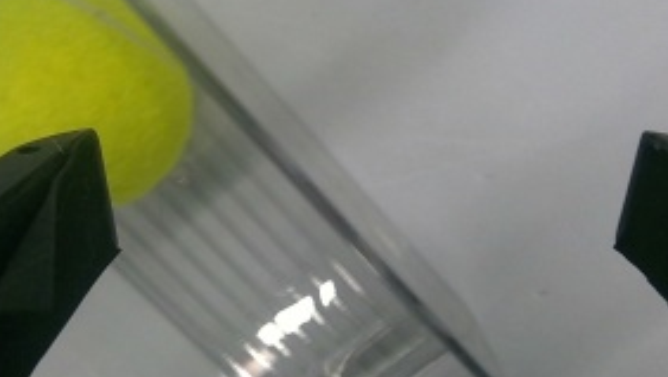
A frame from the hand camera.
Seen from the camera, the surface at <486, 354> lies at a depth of 21.0 cm.
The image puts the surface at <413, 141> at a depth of 18.7 cm.
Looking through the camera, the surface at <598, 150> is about 18.8 cm away.
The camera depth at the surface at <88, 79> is 12.2 cm.
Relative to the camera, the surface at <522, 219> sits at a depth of 19.5 cm.
